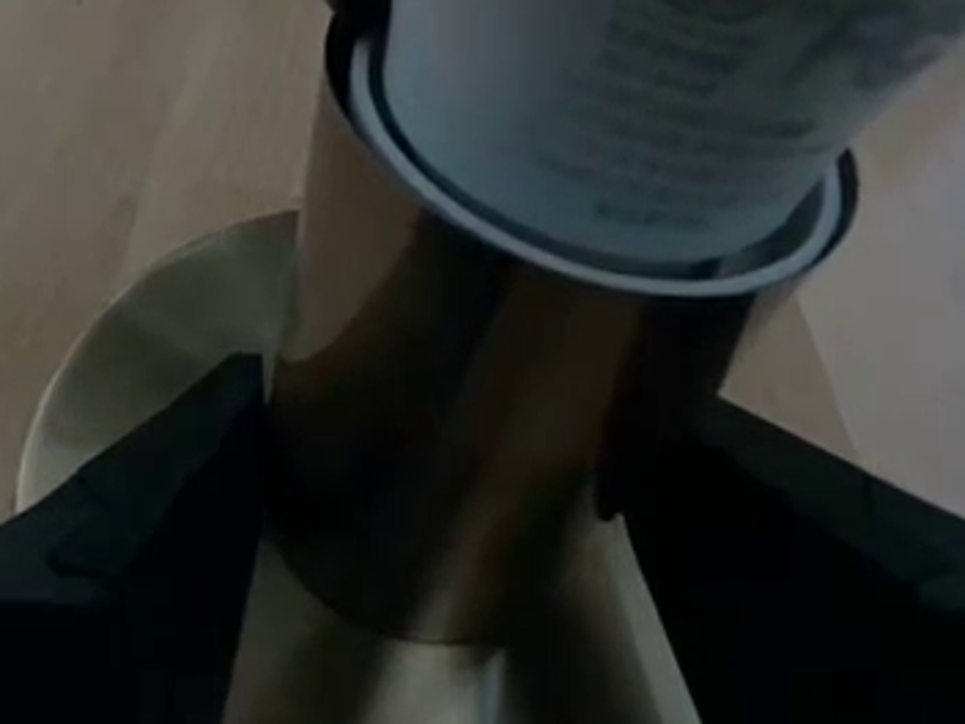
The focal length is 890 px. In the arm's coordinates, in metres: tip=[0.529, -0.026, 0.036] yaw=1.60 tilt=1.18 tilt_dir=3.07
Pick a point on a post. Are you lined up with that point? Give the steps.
Post: at (431, 431)
Spot straight below the gripper: (381, 528)
Offset right in the picture ≈ -0.010 m, ignoring height (the point only appears right of the landing spot because of the viewpoint)
Offset up in the picture ≈ -0.022 m, ignoring height (the point only appears above the landing spot because of the viewpoint)
Picture right, in the arm's axes = (cos(yaw), sin(yaw)) = (cos(1.60), sin(1.60)) = (-0.029, 1.000)
Picture up, in the arm's axes = (-sin(yaw), cos(yaw)) = (-1.000, -0.029)
Move = offset right · picture right + offset up · picture up = -0.010 · (-0.029, 1.000) + (-0.022) · (-1.000, -0.029) = (0.022, -0.009) m
Target = tip + move = (0.529, -0.026) + (0.022, -0.009) = (0.551, -0.035) m
Length of the move = √(0.022² + (-0.009)²) = 0.024 m
Lined up (within 0.02 m)? 0.024 ≥ 0.02, so no
